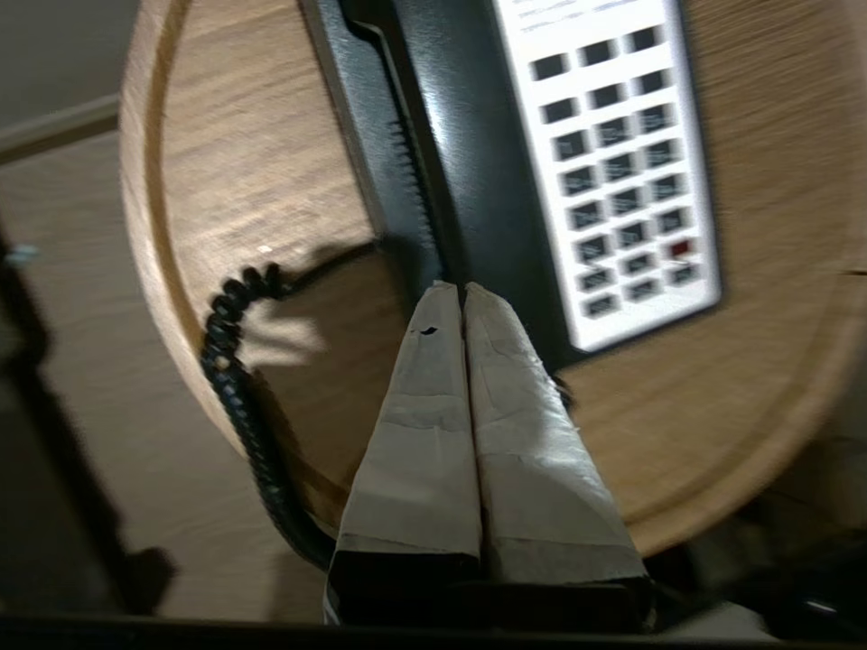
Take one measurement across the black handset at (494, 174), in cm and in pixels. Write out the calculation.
True span ≈ 16.0 cm
Edge pixels: (364, 195), (702, 142)
Span in pixels = √((702 - 364)² + (195 - 142)²) = 342 px
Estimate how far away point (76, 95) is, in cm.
70.2
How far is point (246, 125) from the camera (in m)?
0.269
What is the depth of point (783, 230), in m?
0.330
